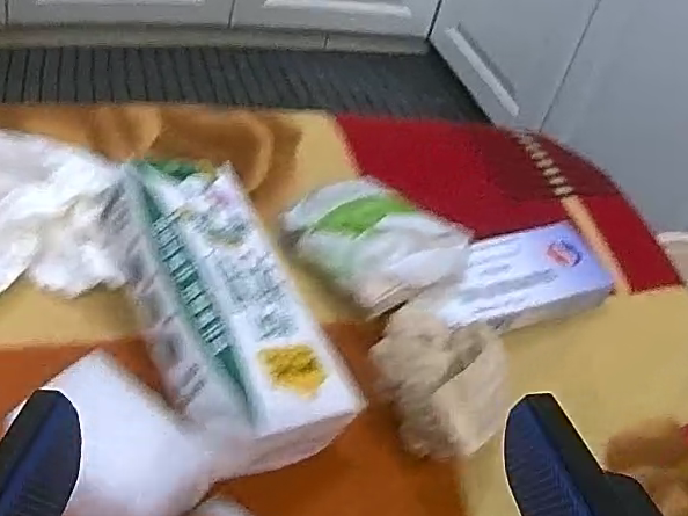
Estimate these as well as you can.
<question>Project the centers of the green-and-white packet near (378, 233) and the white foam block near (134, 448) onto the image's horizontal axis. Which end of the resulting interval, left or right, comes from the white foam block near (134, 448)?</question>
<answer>left</answer>
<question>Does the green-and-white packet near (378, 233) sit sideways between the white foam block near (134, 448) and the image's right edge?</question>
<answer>yes</answer>
